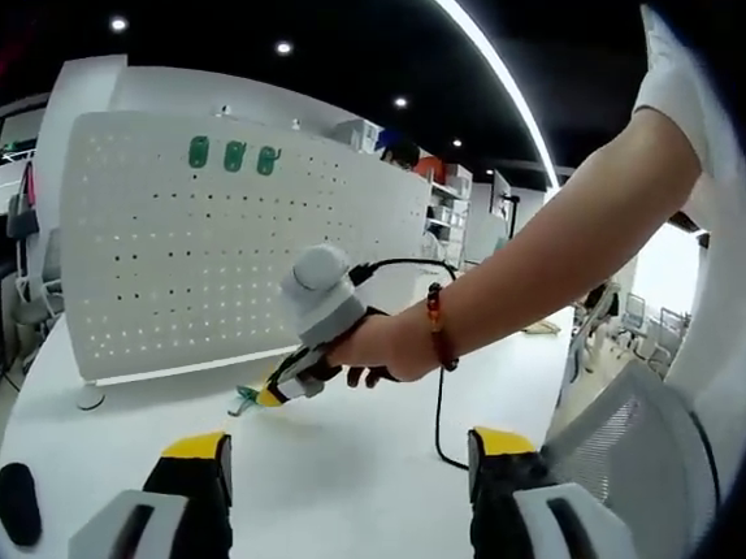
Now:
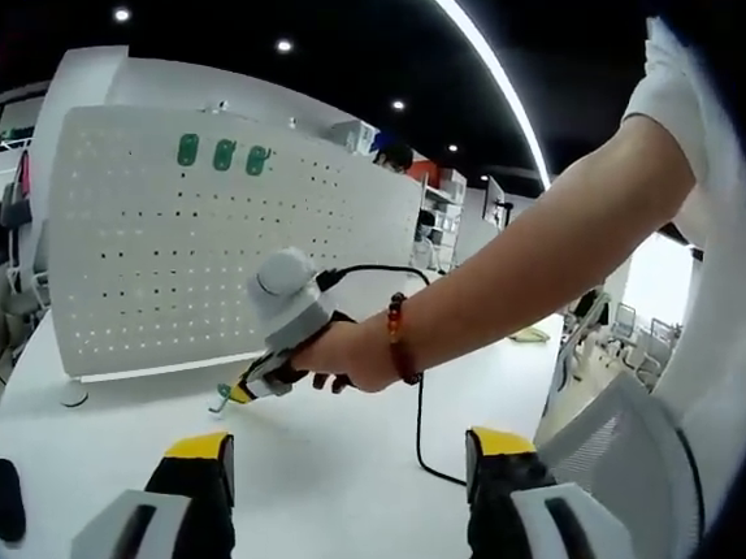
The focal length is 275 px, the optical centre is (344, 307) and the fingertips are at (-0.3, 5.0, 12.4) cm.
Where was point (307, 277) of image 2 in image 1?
[341, 272]
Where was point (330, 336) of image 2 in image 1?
[366, 329]
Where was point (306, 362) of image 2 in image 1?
[342, 356]
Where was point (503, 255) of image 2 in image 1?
[527, 246]
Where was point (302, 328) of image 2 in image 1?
[337, 322]
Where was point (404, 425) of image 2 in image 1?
[426, 418]
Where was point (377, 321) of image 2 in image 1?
[414, 312]
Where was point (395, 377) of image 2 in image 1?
[435, 365]
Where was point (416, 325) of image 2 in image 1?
[452, 315]
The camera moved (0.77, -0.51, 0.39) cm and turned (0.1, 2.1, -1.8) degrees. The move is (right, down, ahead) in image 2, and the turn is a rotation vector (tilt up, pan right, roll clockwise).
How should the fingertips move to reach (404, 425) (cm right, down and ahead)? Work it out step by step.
Same point in image 1: (426, 418)
Lens distortion: small
Corrected for the turn = (426, 418) rotated by (-0.1, -2.1, 1.8) degrees = (412, 420)
Parallax in x = 412 − 404 = 8 px, too small to triangulate
Depth by eye ≈ 34.2 cm
Right of the camera ≈ 8.2 cm
Down from the camera ≈ 16.0 cm
Offset = (right, down, depth) − fingertips = (8.2, 16.0, 34.2) − (-0.3, 5.0, 12.4) = (8.5, 11.0, 21.8) cm
Between the fingers? no
